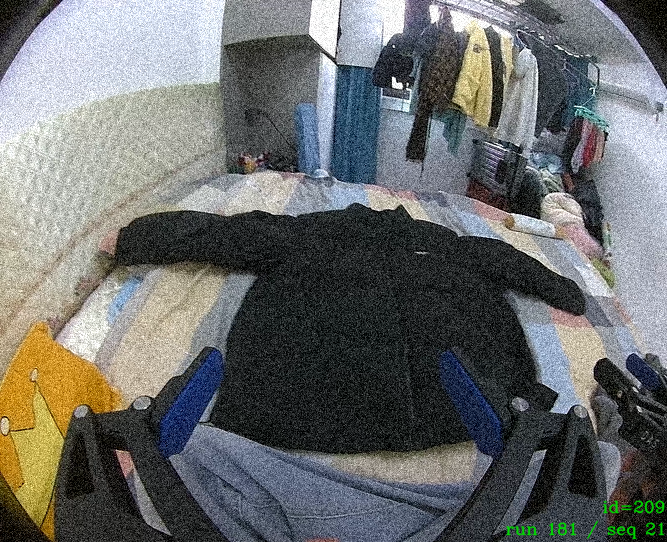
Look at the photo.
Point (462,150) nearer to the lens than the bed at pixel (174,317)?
No

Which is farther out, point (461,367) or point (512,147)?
point (512,147)

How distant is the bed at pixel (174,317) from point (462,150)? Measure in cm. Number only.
257.3

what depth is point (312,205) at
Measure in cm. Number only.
86.4

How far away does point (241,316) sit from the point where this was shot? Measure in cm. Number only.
42.2

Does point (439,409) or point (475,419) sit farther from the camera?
point (439,409)

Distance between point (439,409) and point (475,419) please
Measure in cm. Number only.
28.1

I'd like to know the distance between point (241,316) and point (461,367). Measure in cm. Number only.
39.3

